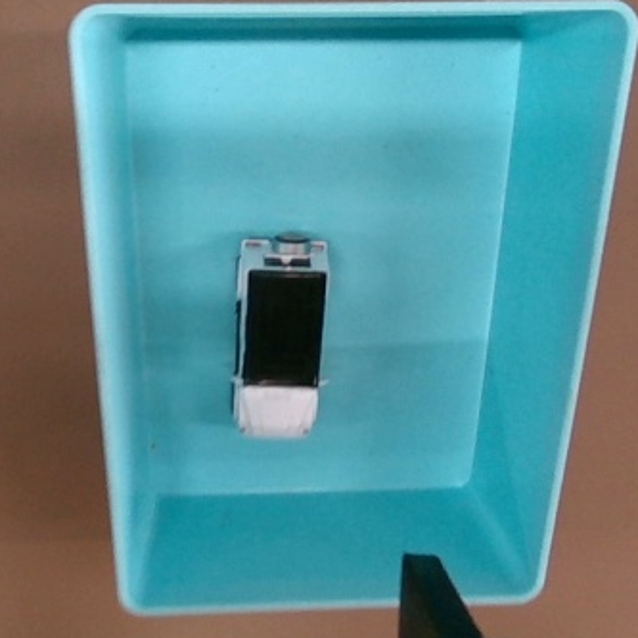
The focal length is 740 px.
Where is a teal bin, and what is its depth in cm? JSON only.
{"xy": [439, 138], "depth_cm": 42.2}
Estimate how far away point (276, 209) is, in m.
0.435
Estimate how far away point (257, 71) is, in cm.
40.6
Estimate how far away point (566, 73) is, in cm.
36.1
